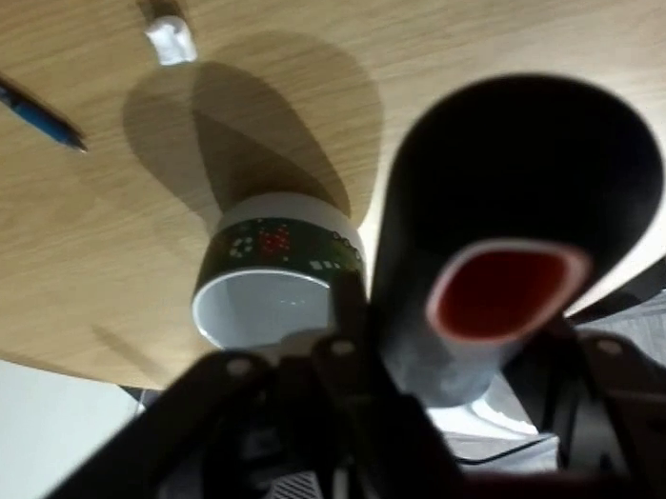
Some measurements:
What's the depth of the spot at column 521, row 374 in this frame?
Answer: Approximately 0.15 meters.
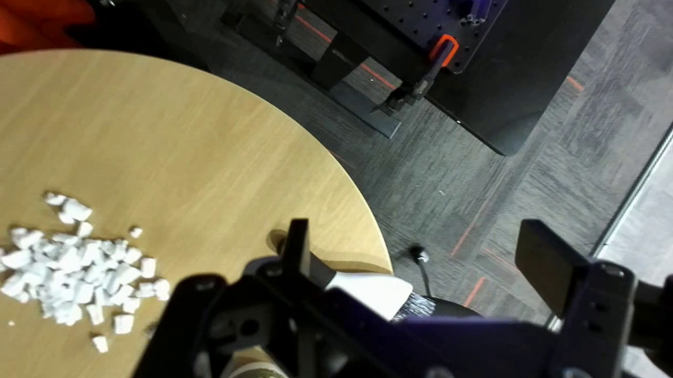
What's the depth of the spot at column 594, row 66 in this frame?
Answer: Approximately 1.59 meters.
